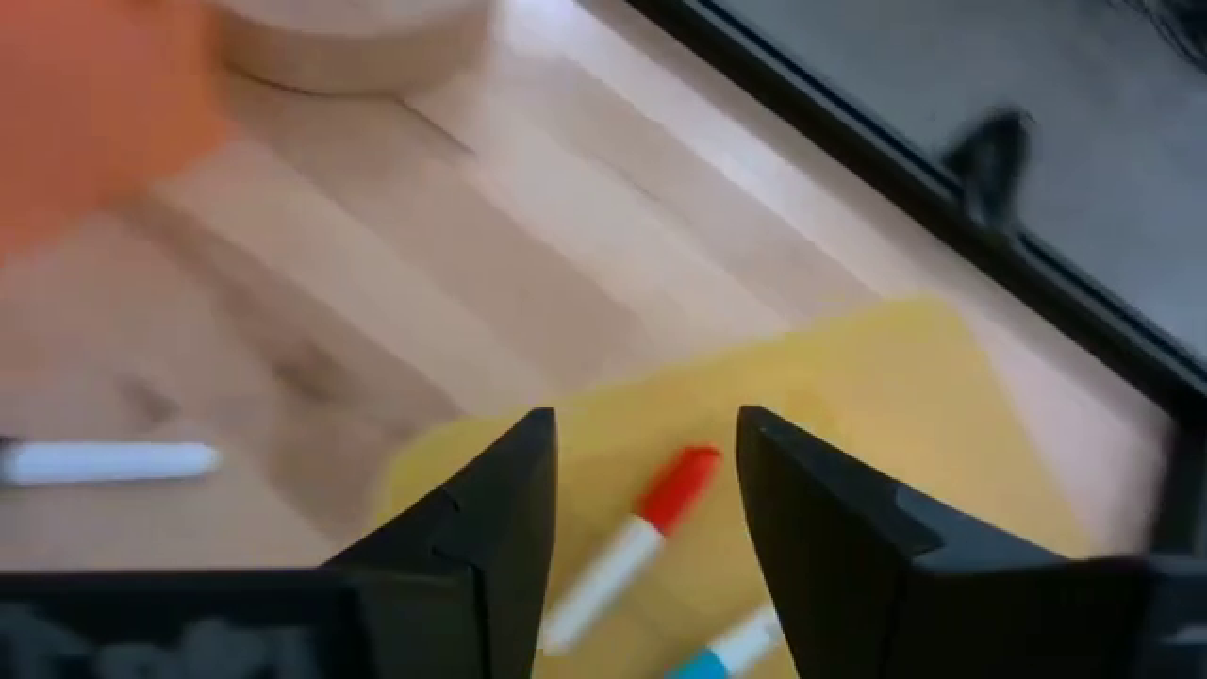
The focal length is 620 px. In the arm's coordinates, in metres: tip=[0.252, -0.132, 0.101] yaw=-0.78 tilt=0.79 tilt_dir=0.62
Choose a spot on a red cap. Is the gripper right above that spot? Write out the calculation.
Red cap: pixel (679, 485)
Going straight down, the gripper lands at: (577, 526)
Offset right in the picture ≈ 0.035 m
Offset up in the picture ≈ 0.013 m
Picture right, in the arm's axes = (cos(yaw), sin(yaw)) = (cos(-0.78), sin(-0.78)) = (0.711, -0.703)
Picture up, in the arm's axes = (-sin(yaw), cos(yaw)) = (0.703, 0.711)
Move = offset right · picture right + offset up · picture up = 0.035 · (0.711, -0.703) + 0.013 · (0.703, 0.711) = (0.034, -0.015) m
Goal = tip + move = (0.252, -0.132) + (0.034, -0.015) = (0.286, -0.147) m
Length of the move = √(0.034² + (-0.015)²) = 0.037 m
Lined up (within 0.02 m)? 0.037 ≥ 0.02, so no
